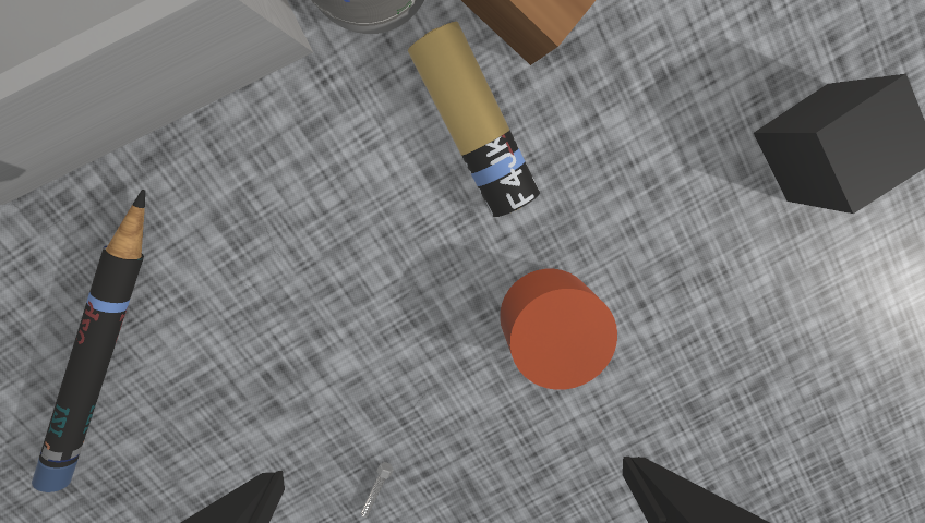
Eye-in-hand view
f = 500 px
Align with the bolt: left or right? left
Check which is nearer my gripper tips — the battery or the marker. battery
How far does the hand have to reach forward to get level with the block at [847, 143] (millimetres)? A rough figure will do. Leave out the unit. 96
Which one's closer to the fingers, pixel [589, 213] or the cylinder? cylinder
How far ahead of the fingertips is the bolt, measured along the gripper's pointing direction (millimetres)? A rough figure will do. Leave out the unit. 123
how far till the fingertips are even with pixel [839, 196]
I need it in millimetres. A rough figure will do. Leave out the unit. 99
